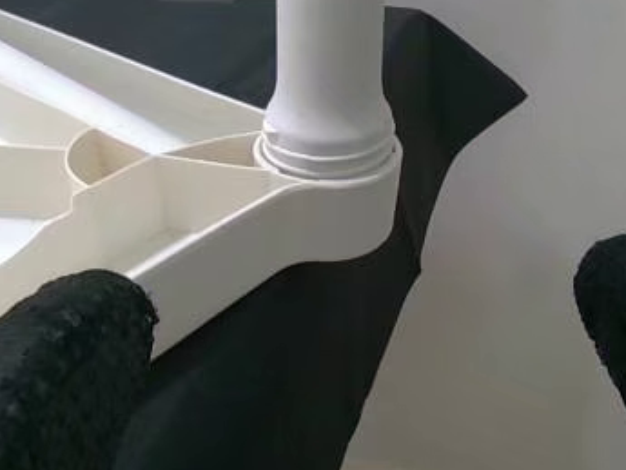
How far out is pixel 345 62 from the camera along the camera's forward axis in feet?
0.905

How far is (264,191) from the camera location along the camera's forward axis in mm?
292

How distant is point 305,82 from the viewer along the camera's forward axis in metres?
0.277

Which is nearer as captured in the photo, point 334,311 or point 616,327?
point 616,327

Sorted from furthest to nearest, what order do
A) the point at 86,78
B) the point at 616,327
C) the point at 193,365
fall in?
the point at 86,78 → the point at 193,365 → the point at 616,327

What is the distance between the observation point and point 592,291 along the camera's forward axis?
0.329 ft

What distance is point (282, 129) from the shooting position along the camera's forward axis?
0.946 feet

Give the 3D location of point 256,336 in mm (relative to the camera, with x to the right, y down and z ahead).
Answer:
(-20, 37, 270)

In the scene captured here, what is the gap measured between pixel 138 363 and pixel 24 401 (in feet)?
0.090

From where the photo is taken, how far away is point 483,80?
573 millimetres

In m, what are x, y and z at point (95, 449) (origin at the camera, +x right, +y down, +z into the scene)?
(-0.023, 0.023, 0.078)

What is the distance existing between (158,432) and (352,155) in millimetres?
129

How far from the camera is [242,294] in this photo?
0.914ft

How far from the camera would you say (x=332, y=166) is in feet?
0.947

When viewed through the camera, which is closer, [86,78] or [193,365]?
[193,365]

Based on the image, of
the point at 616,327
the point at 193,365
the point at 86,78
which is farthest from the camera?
the point at 86,78

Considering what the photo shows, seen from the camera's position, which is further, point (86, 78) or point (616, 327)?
point (86, 78)

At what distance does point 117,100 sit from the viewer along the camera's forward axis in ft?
1.177

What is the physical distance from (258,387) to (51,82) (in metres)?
0.192

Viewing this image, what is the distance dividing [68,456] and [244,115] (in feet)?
0.859

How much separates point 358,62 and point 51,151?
0.133 meters

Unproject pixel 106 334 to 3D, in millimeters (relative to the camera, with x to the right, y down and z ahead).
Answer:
(-24, 11, 85)

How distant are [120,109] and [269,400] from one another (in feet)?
0.517
